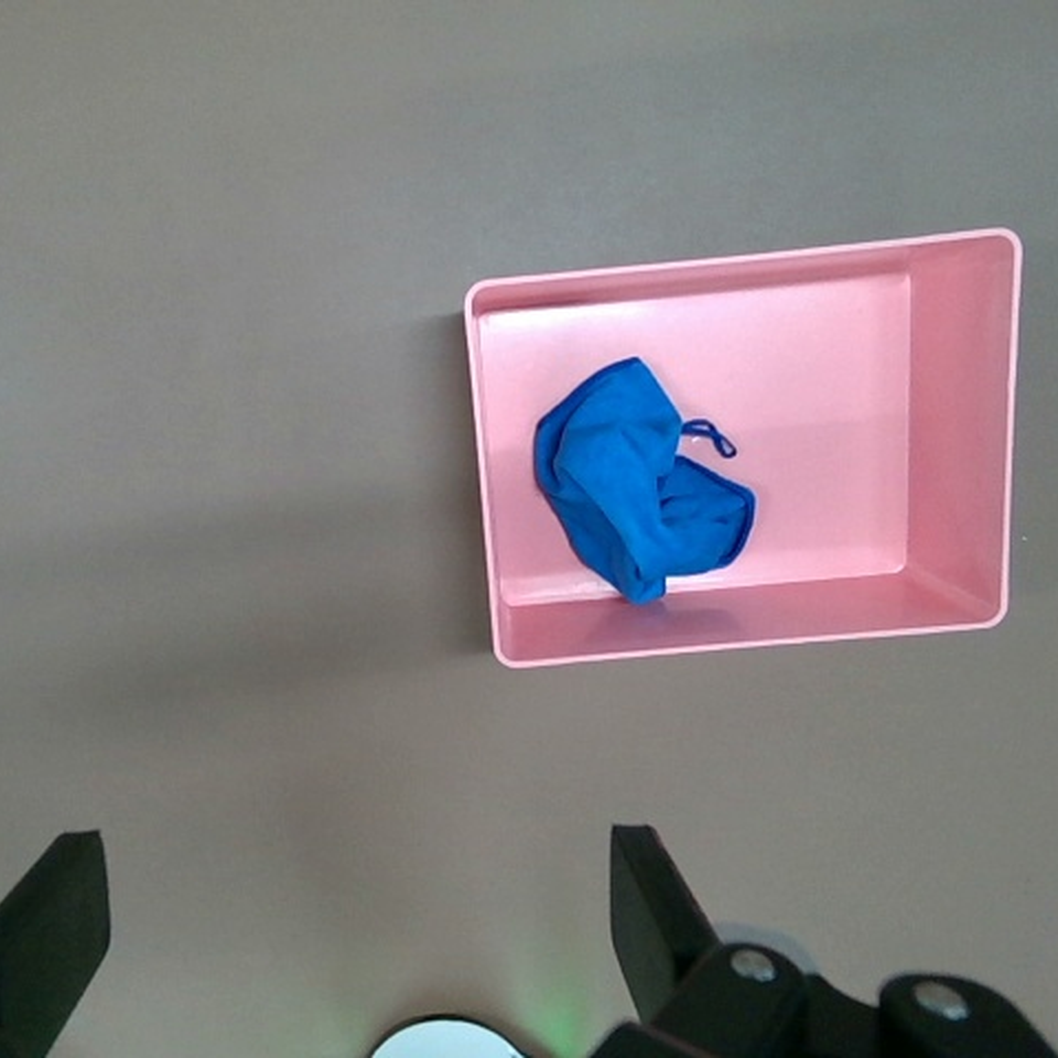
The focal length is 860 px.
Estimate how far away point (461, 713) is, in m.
0.661
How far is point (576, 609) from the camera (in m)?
0.621
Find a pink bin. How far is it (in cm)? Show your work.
Pixel: (962, 419)
Endpoints: (479, 473), (1013, 426)
Span in the image = √((1013 - 479)² + (473 - 426)²) = 536 px
Real span ≈ 33.5 cm
Depth = focal length · real span / span in the image = 860 · 33.5 / 536 = 53.8 cm
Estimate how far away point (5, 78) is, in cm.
57.8
